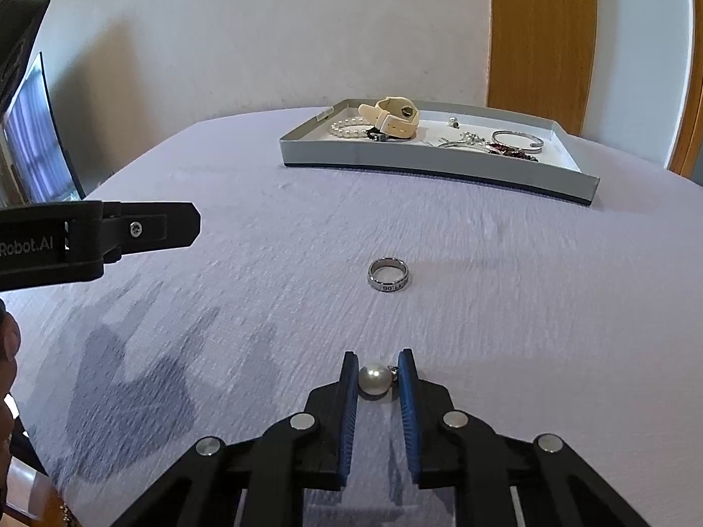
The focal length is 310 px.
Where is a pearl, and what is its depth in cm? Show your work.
Location: (374, 377)
Endpoints: (375, 361), (375, 397)
Size in pixels = 397 − 361 = 36 px
Actual size ≈ 1.5 cm
Depth = focal length × actual size ÷ size in pixels = 310 × 1.5 ÷ 36 = 12.9 cm
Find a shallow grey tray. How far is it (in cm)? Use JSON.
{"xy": [304, 148], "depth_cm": 26.5}
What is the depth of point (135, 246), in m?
0.08
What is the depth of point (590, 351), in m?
0.13
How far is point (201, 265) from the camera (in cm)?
18.6
